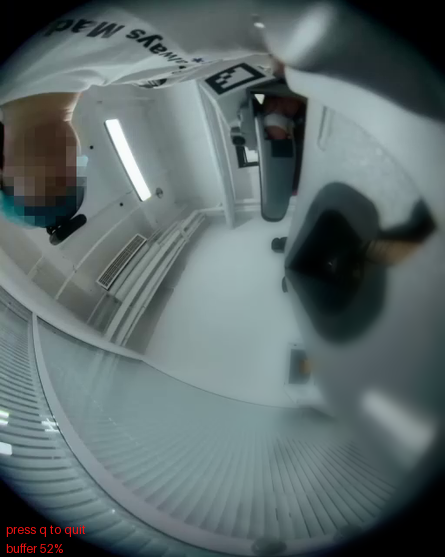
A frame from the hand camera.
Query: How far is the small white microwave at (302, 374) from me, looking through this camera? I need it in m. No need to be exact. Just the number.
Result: 1.0
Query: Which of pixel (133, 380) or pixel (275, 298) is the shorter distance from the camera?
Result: pixel (133, 380)
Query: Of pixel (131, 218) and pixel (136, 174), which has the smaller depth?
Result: pixel (136, 174)
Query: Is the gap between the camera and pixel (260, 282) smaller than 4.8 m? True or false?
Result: true
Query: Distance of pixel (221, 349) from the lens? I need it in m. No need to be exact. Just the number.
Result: 1.5
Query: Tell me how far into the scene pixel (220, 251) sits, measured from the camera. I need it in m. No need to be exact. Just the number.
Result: 2.6
